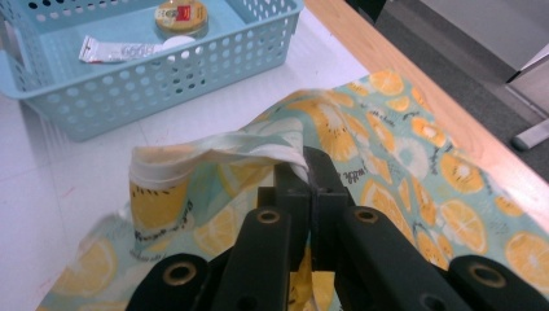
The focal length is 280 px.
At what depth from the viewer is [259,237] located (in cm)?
6.4

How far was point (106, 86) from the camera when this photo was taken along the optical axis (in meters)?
0.254

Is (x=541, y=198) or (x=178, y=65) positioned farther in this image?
(x=541, y=198)

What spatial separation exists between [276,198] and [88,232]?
0.805 feet

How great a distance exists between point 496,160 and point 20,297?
0.515 m

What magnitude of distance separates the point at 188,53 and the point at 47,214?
7.85 inches

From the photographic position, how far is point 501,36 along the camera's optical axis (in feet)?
4.271

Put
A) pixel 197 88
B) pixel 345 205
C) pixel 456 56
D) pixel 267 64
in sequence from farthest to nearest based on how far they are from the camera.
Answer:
pixel 456 56
pixel 267 64
pixel 197 88
pixel 345 205

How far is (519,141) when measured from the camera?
3.729 feet

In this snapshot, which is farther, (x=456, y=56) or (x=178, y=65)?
(x=456, y=56)

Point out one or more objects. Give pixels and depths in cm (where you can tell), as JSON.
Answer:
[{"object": "tin", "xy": [181, 16], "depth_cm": 37.1}, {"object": "basket", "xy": [78, 97], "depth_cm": 24.8}, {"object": "white-lined hem", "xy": [214, 152]}]

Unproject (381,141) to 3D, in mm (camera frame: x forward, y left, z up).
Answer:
(324, -124, 15)

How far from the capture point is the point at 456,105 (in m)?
0.399

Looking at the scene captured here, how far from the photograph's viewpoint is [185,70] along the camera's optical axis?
0.958 ft

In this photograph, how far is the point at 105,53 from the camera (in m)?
0.351

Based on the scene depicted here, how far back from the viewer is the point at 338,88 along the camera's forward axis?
362mm

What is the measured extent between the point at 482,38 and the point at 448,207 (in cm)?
149.4

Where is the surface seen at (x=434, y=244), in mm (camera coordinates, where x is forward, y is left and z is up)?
(272, -156, -87)
